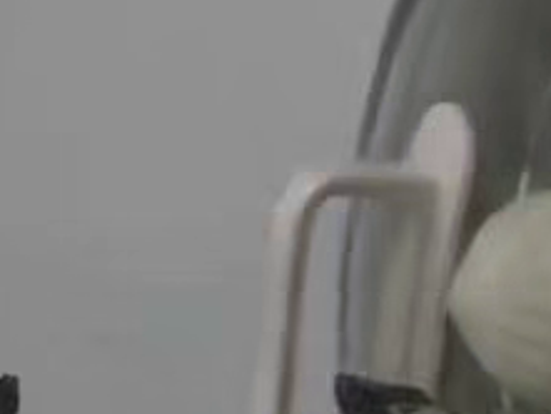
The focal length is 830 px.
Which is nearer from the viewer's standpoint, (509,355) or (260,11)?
(509,355)

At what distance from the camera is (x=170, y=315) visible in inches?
20.22

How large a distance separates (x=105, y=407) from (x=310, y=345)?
13.5 cm

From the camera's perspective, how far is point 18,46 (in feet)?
1.59

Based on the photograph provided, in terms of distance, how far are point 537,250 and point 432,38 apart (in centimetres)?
9.2

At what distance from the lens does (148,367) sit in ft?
1.68

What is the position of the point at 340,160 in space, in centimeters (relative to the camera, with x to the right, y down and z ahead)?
(3.8, -2.9, 52.7)

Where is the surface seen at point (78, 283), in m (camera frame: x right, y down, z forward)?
(-0.123, 0.047, 0.501)

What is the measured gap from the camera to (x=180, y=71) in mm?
504

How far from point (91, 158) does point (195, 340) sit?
131 millimetres

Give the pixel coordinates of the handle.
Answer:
(365,308)

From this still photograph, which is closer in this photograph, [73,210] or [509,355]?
[509,355]

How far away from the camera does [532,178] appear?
0.34 metres

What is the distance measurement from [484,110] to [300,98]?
19.1 cm

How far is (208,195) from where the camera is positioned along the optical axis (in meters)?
0.51

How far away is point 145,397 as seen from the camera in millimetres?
514

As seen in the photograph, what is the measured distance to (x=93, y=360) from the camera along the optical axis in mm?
506
